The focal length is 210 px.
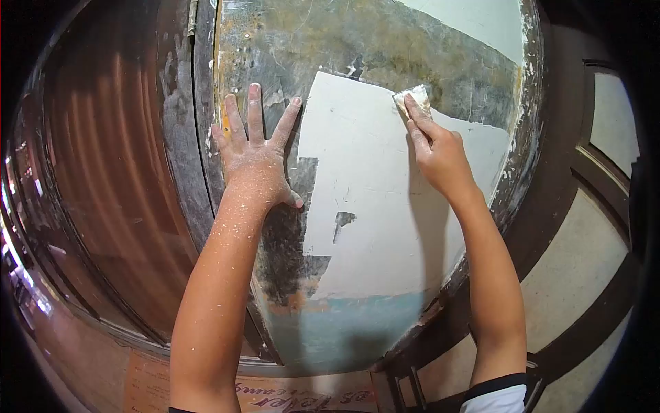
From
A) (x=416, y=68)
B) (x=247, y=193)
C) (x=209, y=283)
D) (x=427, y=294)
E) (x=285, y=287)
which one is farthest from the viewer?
(x=427, y=294)

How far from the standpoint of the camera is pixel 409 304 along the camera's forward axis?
613mm

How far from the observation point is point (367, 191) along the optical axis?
0.352 m

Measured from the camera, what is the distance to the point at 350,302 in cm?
54.9

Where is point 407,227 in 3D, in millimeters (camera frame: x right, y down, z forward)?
(176, 36, 410)

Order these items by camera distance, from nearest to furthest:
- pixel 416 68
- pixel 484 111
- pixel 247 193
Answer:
pixel 247 193, pixel 416 68, pixel 484 111

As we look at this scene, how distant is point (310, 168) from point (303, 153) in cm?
2.7

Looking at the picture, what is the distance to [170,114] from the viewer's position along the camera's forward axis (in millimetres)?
241

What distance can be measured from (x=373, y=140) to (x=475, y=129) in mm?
214

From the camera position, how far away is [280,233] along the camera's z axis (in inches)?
15.11

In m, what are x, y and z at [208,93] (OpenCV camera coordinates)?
(-0.159, -0.163, 0.233)

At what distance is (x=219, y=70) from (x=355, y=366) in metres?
1.482

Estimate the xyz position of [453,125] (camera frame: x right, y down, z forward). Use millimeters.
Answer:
(226, -146, 290)

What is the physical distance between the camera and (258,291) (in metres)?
0.481

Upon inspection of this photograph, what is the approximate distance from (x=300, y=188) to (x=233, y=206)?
147 millimetres

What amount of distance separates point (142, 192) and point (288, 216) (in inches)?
21.42

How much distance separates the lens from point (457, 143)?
0.230 m

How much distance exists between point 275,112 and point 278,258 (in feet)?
0.924

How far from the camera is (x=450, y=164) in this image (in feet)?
0.752

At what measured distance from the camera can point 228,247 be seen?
19.1 centimetres

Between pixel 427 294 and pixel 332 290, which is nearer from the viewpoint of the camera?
pixel 332 290

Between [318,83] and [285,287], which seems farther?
[285,287]

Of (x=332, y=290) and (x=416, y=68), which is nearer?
(x=416, y=68)
